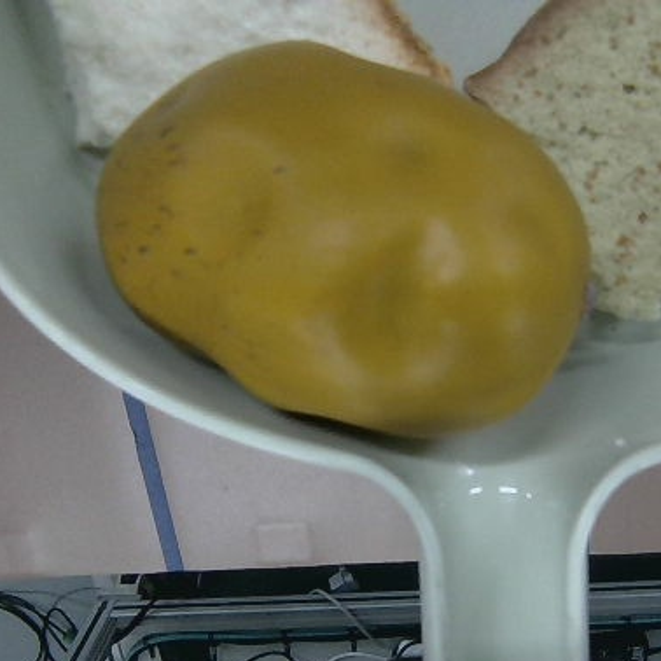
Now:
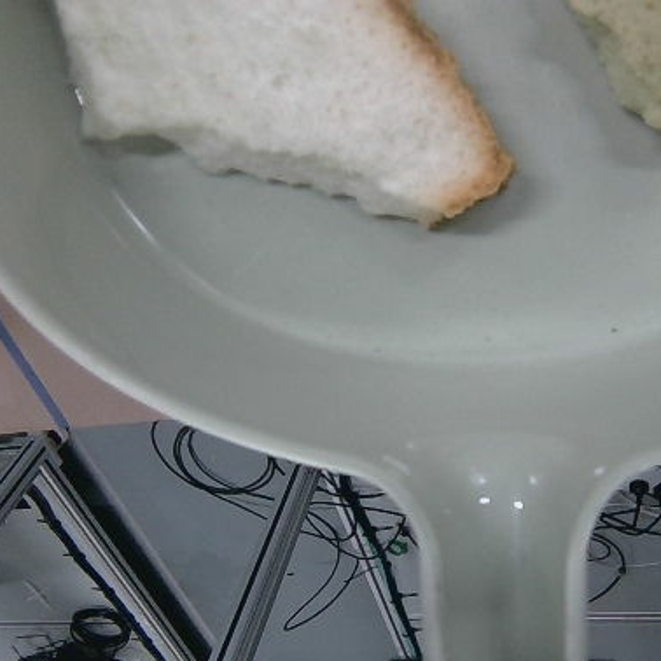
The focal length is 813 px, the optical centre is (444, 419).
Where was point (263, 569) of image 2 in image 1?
out of view
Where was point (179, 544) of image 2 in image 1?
out of view
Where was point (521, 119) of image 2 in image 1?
hidden
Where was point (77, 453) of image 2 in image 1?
out of view
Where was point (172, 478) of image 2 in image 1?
out of view
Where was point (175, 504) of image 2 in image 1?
out of view
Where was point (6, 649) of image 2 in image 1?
out of view
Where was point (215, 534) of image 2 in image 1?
out of view
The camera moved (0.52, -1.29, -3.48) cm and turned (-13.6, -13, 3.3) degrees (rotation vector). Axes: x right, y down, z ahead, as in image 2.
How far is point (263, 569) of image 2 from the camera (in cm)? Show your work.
Match in image 1: out of view, so can't triangulate
Depth ≈ 127.2 cm
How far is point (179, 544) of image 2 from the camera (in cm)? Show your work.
Match in image 1: out of view, so can't triangulate
Depth ≈ 200.1 cm
